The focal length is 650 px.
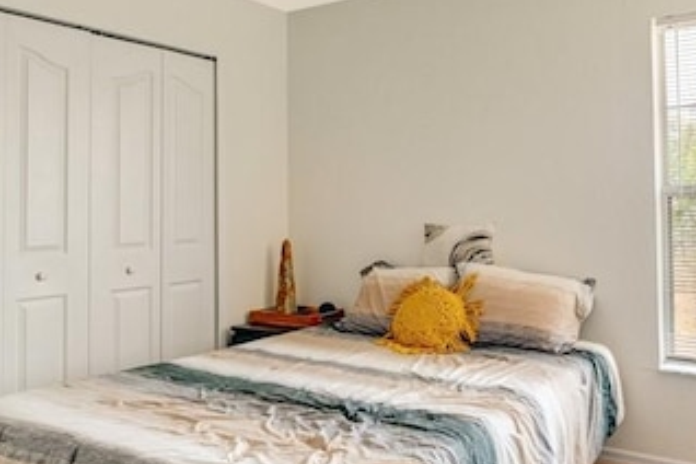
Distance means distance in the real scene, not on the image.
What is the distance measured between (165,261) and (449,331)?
5.59ft

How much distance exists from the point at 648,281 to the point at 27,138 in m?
3.06

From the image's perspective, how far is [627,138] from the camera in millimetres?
3136

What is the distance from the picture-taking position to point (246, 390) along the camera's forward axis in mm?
2551

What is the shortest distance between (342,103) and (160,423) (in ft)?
8.58

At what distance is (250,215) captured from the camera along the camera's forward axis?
4.35m

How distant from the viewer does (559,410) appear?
2511 millimetres

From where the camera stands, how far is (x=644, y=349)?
3104 mm

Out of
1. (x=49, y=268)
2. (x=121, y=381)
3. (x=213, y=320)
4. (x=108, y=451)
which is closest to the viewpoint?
(x=108, y=451)

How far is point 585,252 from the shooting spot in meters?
3.29

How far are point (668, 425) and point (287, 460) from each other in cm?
209

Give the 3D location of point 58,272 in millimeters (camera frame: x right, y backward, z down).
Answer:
(-1399, -3386, 192)

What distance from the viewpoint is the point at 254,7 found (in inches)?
171

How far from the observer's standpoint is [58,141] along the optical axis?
11.0 feet

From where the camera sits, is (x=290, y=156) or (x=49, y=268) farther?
(x=290, y=156)

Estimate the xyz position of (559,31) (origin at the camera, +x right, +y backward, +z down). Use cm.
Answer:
(113, -336, -107)

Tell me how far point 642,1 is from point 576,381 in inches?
74.3

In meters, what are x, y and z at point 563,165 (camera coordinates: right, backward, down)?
(1.15, -3.35, -0.36)

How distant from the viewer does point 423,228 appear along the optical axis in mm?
3931

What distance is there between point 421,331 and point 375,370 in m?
0.47

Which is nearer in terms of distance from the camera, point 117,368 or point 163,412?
point 163,412

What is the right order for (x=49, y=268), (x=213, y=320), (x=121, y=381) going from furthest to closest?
(x=213, y=320)
(x=49, y=268)
(x=121, y=381)

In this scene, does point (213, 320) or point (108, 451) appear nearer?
point (108, 451)
